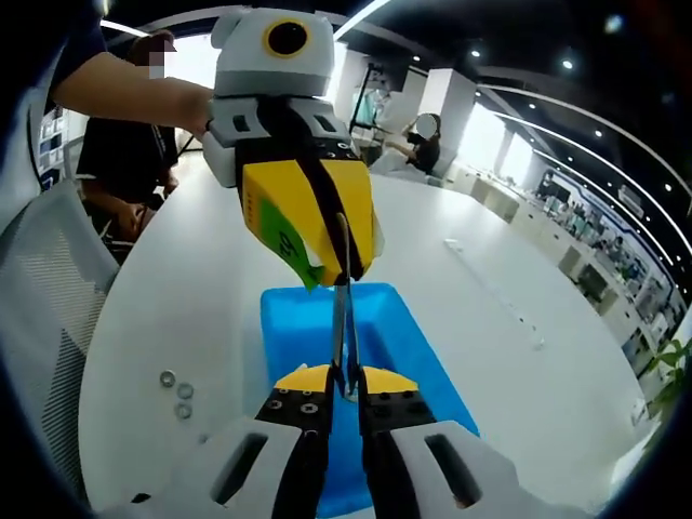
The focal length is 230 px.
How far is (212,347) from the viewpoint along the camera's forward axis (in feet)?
0.560

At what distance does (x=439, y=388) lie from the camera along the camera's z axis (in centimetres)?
14.5

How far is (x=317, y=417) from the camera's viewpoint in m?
0.065

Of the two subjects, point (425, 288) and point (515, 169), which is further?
point (515, 169)

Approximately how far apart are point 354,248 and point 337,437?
149mm

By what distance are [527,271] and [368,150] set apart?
207.6cm

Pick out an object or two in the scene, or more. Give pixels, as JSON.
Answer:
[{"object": "tweezers", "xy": [343, 314]}]

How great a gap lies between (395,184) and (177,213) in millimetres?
669

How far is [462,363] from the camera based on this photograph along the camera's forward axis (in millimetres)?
216

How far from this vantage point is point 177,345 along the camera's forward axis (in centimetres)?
15.8

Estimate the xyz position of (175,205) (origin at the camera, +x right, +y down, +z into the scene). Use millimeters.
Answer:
(-334, -114, 342)

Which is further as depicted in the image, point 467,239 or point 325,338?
point 467,239

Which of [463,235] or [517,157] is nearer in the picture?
[463,235]

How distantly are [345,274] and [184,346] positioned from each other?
0.609 feet

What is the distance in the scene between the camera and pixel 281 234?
0.077m

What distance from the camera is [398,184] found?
2.521 ft

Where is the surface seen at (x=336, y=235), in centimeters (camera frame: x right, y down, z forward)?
(-0.4, -1.0, 7.8)

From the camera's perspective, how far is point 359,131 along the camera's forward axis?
6.471 feet
